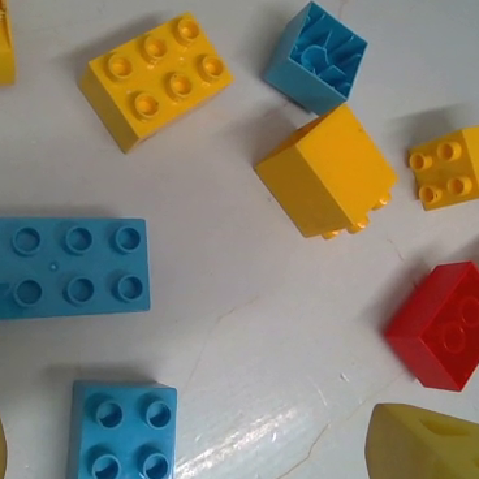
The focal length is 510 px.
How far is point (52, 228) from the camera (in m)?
0.161
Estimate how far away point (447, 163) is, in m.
0.230
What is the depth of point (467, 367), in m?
0.213
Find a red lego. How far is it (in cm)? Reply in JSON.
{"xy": [443, 332], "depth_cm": 21.2}
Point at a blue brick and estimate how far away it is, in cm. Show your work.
Position in the image: (9, 267)
Endpoints: (47, 219), (47, 316)
Span in the image = 316 - 219 = 97 px
Physical span ≈ 3.0 cm
Distance from the camera = focal length * physical span / span in the image = 510 * 3.0 / 97 = 15.8 cm
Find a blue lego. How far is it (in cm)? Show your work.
Position in the image: (319, 54)
Endpoints: (293, 98), (342, 24)
Span in the image = sqrt((342 - 293)^2 + (98 - 24)^2) = 89 px
Physical span ≈ 3.8 cm
Distance from the camera = focal length * physical span / span in the image = 510 * 3.8 / 89 = 21.8 cm
